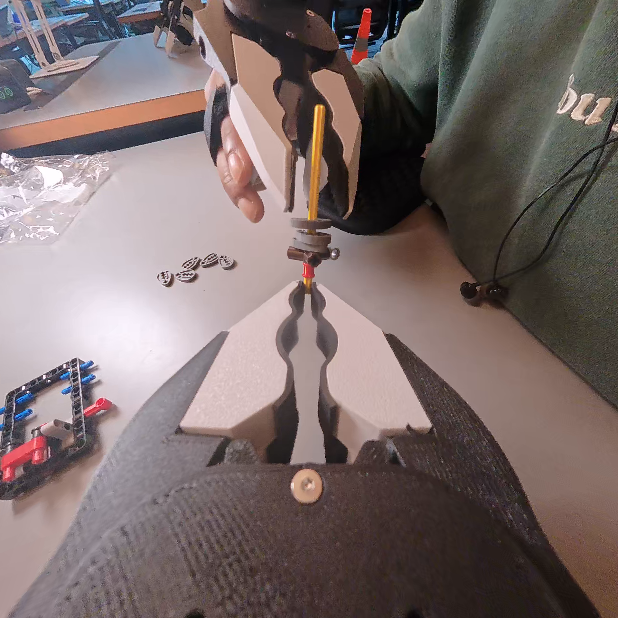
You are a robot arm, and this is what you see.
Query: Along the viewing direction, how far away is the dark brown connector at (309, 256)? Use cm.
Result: 12.9 centimetres
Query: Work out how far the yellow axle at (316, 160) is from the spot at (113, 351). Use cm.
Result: 24.4 centimetres
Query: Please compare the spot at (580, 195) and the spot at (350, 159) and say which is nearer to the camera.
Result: the spot at (350, 159)
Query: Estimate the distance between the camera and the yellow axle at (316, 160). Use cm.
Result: 12.1 centimetres
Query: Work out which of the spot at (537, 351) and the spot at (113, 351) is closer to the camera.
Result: the spot at (537, 351)
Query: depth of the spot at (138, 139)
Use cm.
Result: 54.6 centimetres
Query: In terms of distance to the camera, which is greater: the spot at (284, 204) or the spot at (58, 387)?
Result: the spot at (58, 387)
